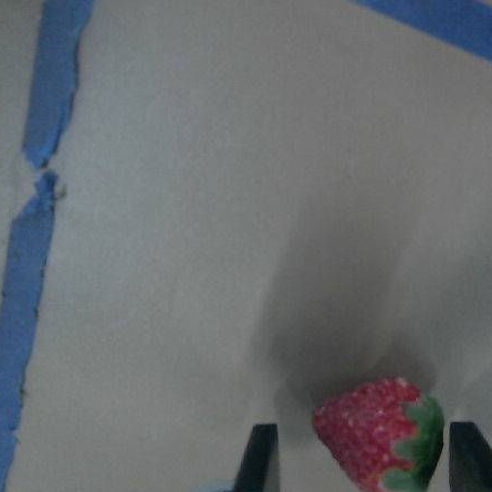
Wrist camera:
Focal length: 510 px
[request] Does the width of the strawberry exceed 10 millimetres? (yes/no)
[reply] Yes
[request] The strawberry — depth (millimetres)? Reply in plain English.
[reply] It's roughly 131 millimetres from the lens.
